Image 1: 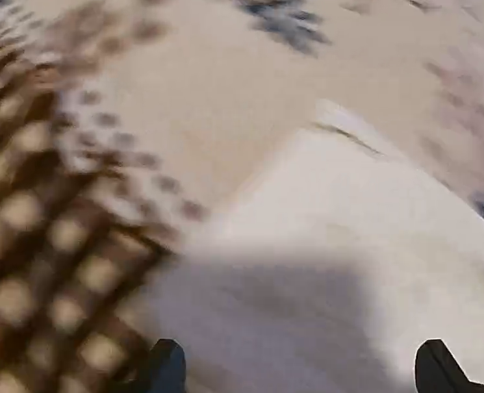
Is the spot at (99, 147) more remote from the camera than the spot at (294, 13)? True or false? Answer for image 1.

False

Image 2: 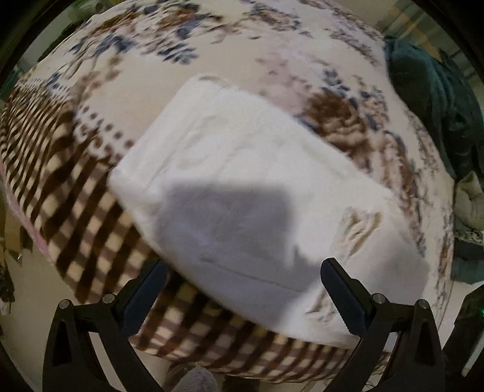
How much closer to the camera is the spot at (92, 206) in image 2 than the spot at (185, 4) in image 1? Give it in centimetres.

13.2

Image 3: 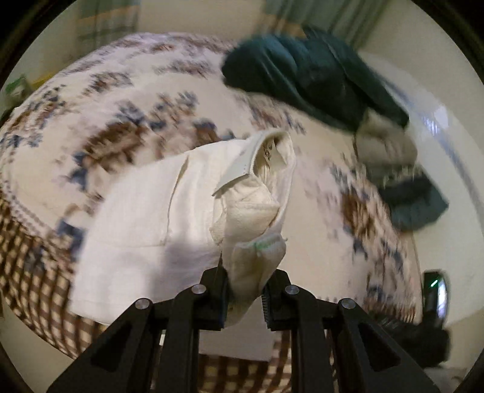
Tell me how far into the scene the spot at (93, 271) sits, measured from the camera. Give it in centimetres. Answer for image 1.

20.1

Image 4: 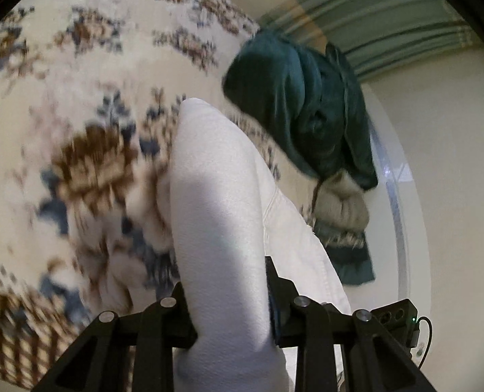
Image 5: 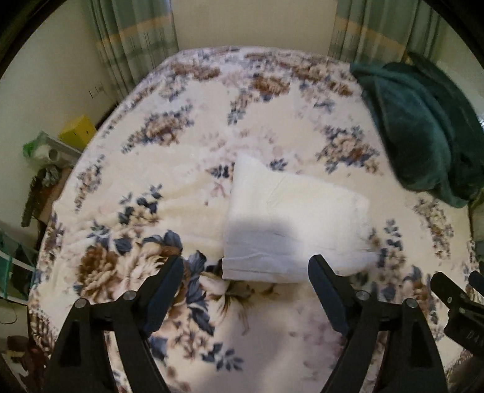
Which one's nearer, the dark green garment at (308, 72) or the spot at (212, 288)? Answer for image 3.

spot at (212, 288)

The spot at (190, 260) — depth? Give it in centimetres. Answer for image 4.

9.4

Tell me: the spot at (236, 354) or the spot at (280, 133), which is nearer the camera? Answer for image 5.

spot at (236, 354)

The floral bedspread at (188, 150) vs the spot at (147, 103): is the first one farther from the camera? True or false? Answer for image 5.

False

